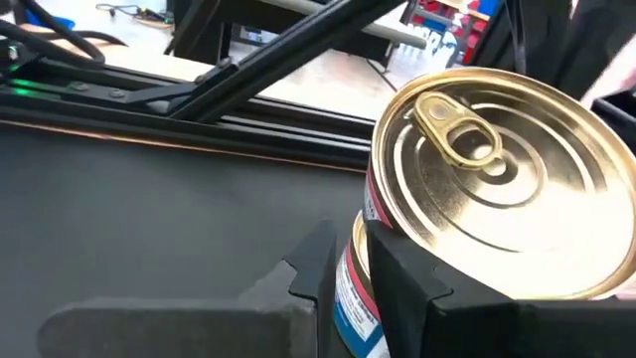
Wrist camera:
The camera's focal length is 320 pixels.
(1) What is the forward (approach-axis) distance from the jaw tips to the tin seen at (502, 172) in cm? Tell me briefly.
Solution: Looks like 0.9cm.
(2) Relative to the gripper, how far over to the left or right is the tin seen at (502, 172) in cm? Tell me briefly.
Solution: It comes to 5.3cm right.
(3) How far should the fingers shift up or down, in the wrist frame, to be in line with the tin seen at (502, 172) in cm? Tell me briefly.
Solution: Shift 2.1cm up to line up.
